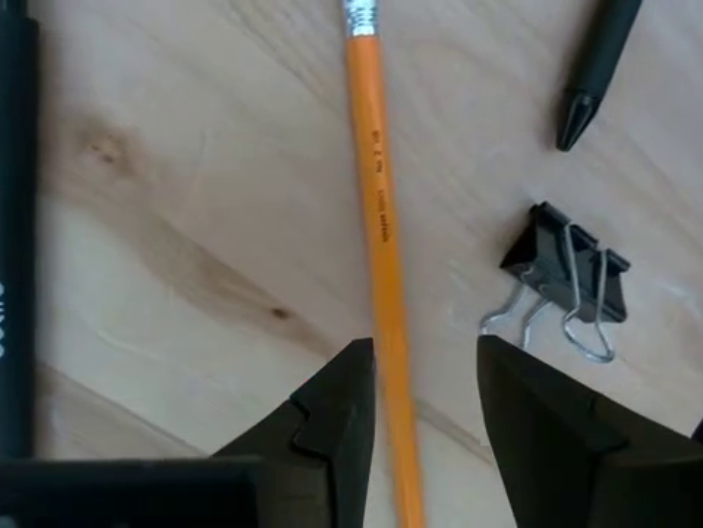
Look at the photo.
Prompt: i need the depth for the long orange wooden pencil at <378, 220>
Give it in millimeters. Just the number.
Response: 118

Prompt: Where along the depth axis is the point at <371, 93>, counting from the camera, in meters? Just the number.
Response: 0.111

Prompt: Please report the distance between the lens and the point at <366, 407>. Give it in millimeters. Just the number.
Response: 85

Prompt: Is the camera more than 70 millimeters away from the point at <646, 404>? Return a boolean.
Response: true

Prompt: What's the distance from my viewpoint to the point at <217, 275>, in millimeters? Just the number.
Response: 121

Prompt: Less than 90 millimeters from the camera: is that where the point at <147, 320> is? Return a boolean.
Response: false

